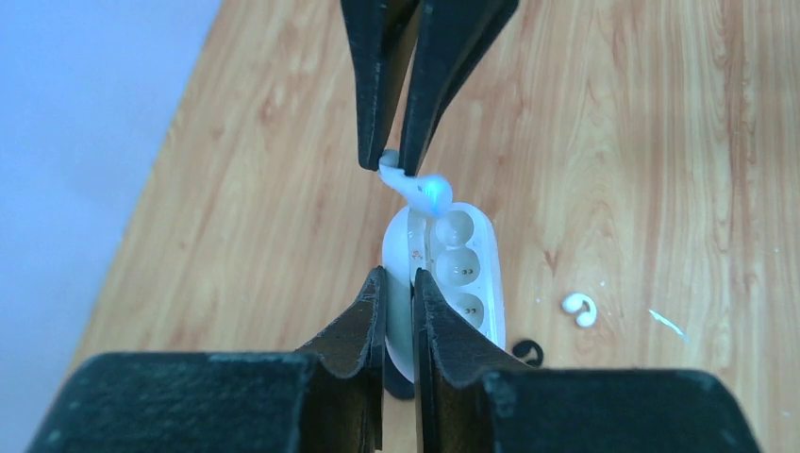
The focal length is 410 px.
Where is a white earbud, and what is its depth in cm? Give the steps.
Pixel: (575, 299)
Endpoints: (569, 295), (594, 322)
Apparent size = √((594 - 569)² + (322 - 295)²) = 37 px
Real size ≈ 2.8 cm
Distance = focal length · real size / apparent size = 410 · 2.8 / 37 = 31.0 cm
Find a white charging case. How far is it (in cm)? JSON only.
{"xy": [445, 244], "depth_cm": 15.7}
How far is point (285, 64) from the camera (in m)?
0.53
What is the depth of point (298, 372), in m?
0.03
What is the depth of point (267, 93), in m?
0.52
